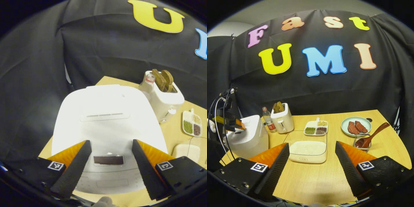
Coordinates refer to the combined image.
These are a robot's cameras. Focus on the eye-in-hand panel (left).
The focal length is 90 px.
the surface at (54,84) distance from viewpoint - 685 mm
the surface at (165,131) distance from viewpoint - 356 mm
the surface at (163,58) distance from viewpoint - 416 mm
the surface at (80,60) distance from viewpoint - 641 mm
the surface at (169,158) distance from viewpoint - 71 mm
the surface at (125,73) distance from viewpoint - 614 mm
